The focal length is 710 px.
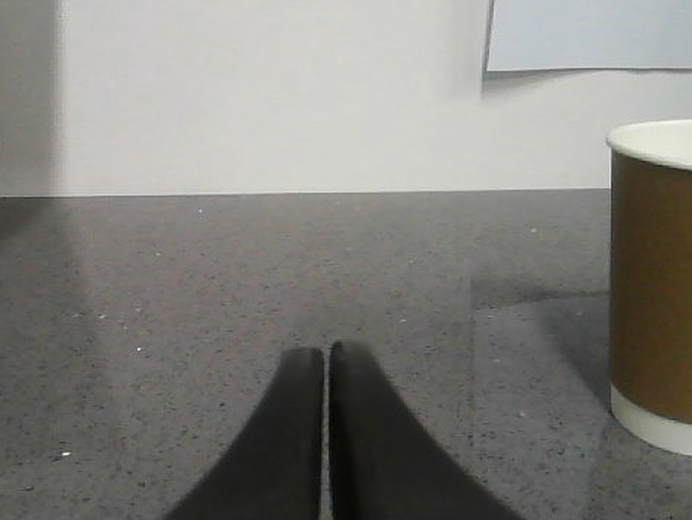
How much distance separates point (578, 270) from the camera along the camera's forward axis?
20.19 inches

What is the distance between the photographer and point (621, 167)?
30.2 cm

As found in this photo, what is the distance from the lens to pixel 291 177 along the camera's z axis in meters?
0.688

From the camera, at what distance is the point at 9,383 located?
0.370 metres

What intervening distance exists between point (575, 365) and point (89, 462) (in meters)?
0.248

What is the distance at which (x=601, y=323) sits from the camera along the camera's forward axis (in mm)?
435

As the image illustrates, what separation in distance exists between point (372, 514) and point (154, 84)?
24.78 inches

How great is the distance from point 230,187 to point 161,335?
0.295 m

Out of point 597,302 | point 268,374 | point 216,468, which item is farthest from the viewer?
point 597,302

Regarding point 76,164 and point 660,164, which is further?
point 76,164

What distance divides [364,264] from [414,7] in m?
0.261

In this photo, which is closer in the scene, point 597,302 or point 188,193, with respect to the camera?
point 597,302

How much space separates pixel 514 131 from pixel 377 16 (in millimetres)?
171

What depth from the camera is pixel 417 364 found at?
0.389 metres

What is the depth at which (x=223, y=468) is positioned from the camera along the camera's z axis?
0.265ft

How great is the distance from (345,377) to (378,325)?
0.330 meters

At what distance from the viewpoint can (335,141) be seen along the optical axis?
2.218 ft

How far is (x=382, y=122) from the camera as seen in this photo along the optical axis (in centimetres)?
67.1

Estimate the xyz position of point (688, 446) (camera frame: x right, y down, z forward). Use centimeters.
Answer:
(14.7, 8.0, 32.0)

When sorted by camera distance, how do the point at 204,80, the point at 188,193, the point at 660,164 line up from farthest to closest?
the point at 188,193, the point at 204,80, the point at 660,164

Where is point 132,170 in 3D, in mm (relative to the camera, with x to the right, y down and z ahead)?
(-205, -86, 676)

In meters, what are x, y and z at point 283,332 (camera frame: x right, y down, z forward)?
(-0.037, 0.043, 0.422)
